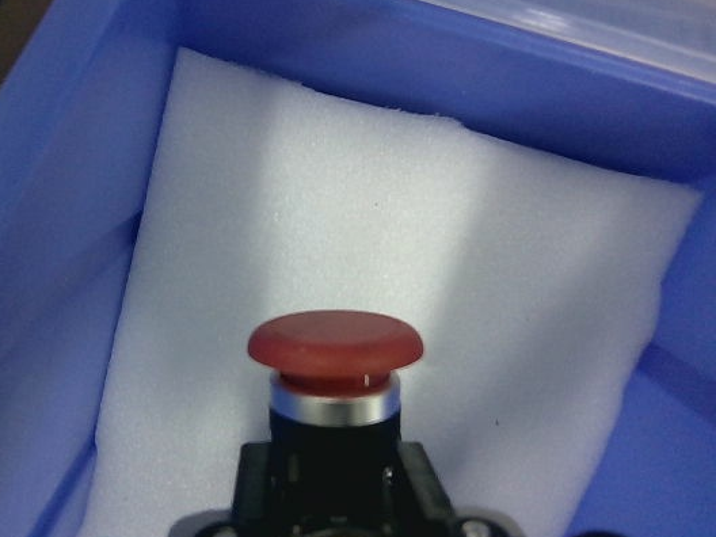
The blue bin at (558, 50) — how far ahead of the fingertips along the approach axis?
0.009 metres
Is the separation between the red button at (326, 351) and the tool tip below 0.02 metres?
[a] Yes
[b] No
b
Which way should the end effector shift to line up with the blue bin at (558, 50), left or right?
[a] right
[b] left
a
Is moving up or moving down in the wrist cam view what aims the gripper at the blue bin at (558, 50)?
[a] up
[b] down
a
